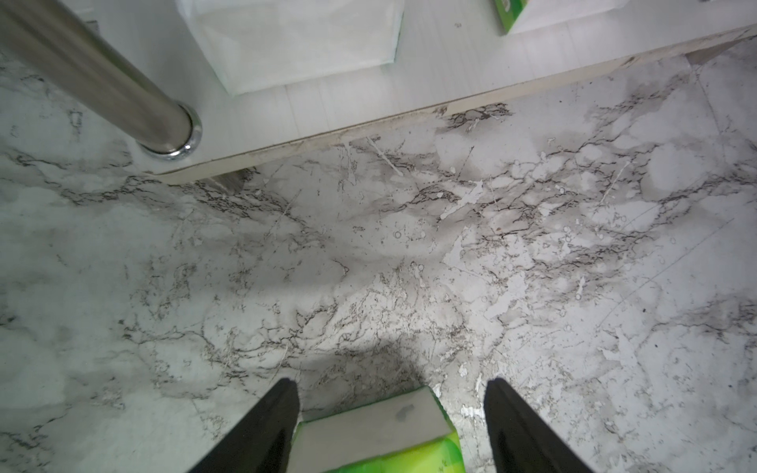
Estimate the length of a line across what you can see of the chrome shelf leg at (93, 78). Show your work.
Real size ≈ 2.0 cm
Endpoints: (78, 100), (115, 50)
Apparent size = √((115 - 78)² + (100 - 50)²) = 62 px
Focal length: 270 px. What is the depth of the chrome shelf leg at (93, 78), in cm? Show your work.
Distance from the camera = focal length × real size / apparent size = 270 × 2.0 / 62 = 8.7 cm
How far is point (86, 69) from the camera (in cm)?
8.5
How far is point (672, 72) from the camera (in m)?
0.26
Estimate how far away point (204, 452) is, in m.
0.18
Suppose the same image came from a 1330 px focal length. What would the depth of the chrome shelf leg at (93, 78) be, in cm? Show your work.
Distance from the camera = focal length × real size / apparent size = 1330 × 2.0 / 62 = 42.9 cm
